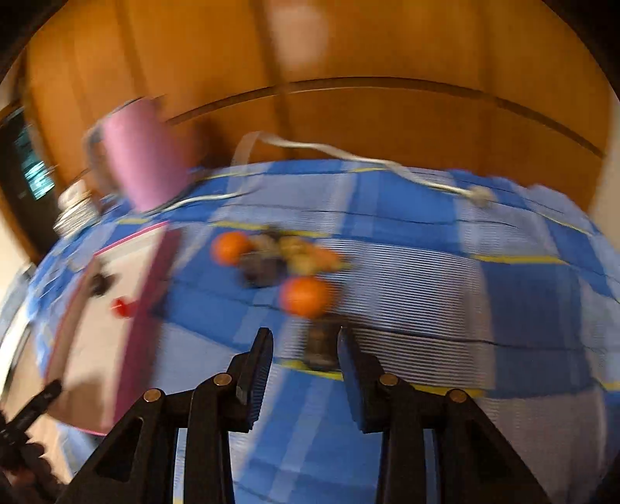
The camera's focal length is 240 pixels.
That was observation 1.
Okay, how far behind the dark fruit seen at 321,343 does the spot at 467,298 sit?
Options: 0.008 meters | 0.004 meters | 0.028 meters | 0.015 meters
0.028 meters
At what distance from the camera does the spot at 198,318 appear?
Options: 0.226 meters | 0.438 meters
0.226 meters
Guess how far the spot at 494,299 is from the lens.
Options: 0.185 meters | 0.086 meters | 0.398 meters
0.185 meters
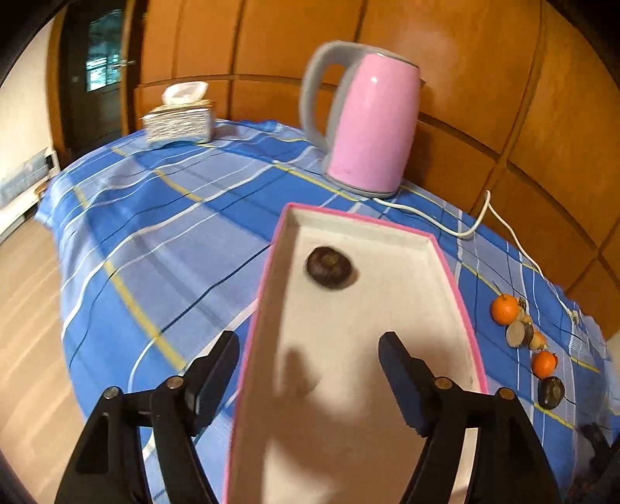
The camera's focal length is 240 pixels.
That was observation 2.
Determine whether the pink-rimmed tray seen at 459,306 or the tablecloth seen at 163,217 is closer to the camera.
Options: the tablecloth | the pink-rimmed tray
the pink-rimmed tray
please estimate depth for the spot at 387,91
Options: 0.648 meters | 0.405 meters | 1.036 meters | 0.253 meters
0.253 meters
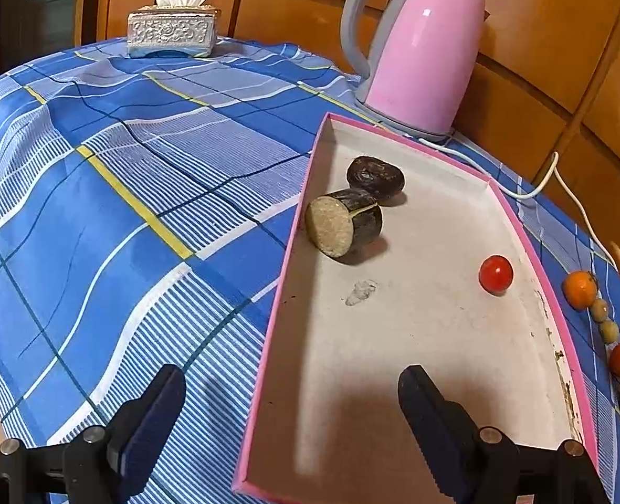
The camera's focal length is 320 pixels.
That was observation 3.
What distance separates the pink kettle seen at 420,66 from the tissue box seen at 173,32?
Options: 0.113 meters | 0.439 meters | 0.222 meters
0.439 meters
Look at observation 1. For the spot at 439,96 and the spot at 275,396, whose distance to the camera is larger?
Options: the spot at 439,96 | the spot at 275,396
the spot at 439,96
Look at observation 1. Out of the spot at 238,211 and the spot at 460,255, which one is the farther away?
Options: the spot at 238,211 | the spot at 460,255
the spot at 238,211
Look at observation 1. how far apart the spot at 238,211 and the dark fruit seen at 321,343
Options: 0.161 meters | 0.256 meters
0.256 meters
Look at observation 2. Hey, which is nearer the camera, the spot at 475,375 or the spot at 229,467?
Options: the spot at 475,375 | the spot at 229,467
the spot at 229,467
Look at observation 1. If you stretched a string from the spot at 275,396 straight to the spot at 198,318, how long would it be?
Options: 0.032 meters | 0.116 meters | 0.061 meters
0.116 meters
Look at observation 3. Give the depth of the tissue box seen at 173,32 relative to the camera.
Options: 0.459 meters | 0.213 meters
0.459 meters
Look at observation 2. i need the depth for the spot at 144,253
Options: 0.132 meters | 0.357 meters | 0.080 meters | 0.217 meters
0.217 meters
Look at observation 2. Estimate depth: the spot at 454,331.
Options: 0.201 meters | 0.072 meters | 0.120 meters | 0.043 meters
0.201 meters
